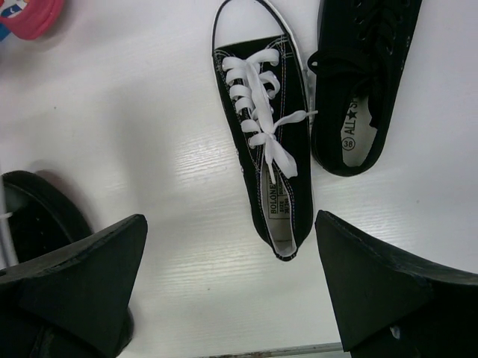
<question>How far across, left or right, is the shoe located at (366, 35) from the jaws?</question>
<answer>Something like 4.3 in to the right.</answer>
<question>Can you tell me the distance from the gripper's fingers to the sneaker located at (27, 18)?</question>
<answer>Around 13.2 in to the sneaker located at (27, 18).</answer>
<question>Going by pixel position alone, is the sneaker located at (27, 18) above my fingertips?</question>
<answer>Yes.</answer>
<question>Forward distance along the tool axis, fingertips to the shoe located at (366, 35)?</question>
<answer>6.4 in along the approach axis.</answer>
